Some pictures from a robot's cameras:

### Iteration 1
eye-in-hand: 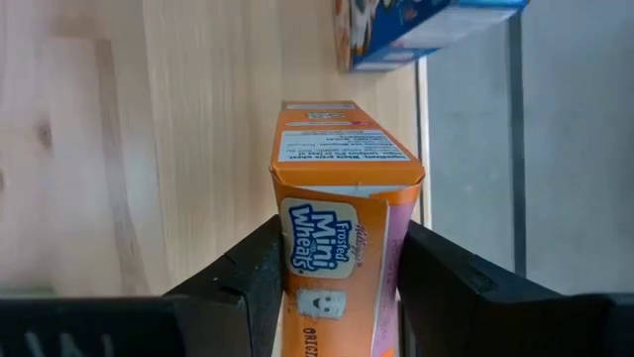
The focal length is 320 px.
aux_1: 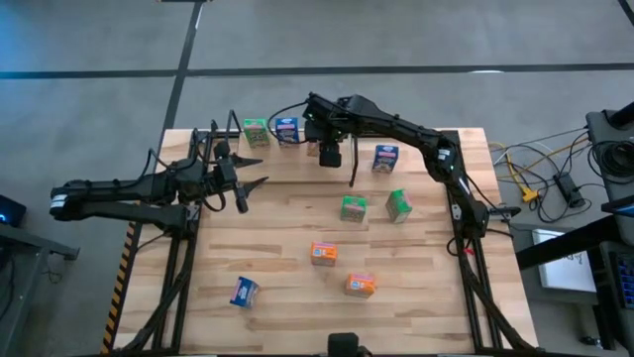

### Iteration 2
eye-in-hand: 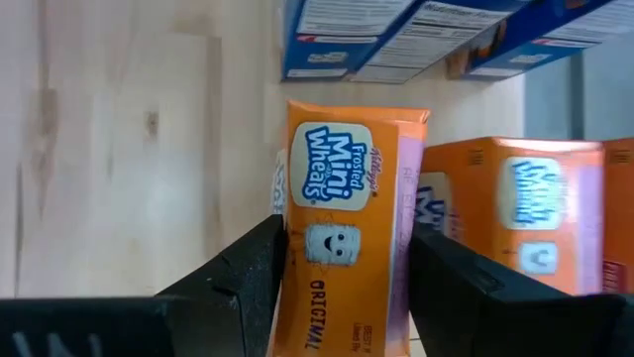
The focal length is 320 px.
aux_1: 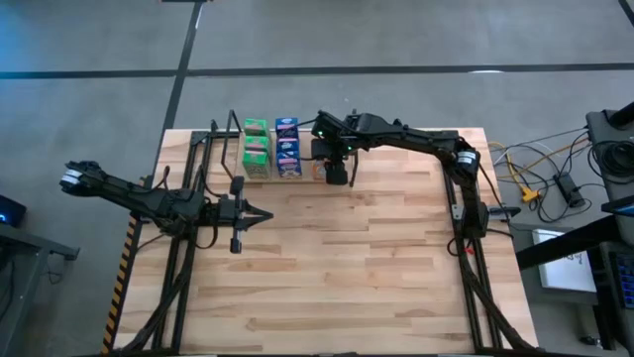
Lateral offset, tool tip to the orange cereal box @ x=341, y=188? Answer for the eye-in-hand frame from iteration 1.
left: 0.4 centimeters

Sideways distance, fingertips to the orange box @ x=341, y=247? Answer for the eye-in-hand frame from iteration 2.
left: 0.4 centimeters

